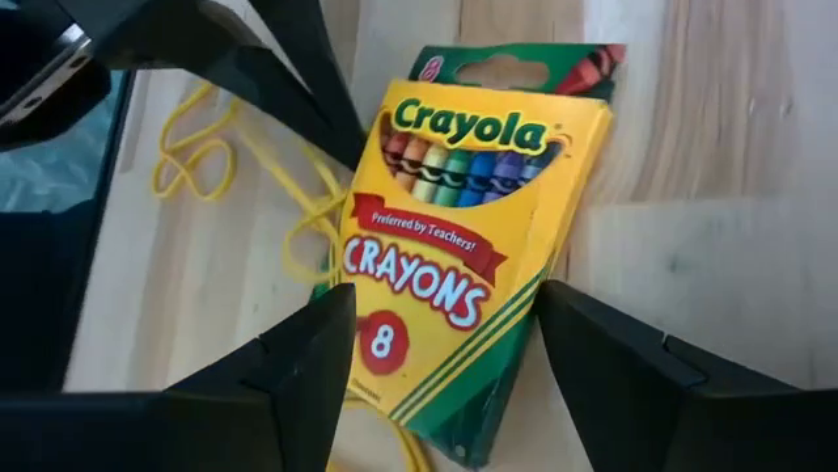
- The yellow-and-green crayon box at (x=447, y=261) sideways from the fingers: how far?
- 0.003 m left.
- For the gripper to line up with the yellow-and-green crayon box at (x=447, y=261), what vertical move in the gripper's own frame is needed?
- 0.011 m up.
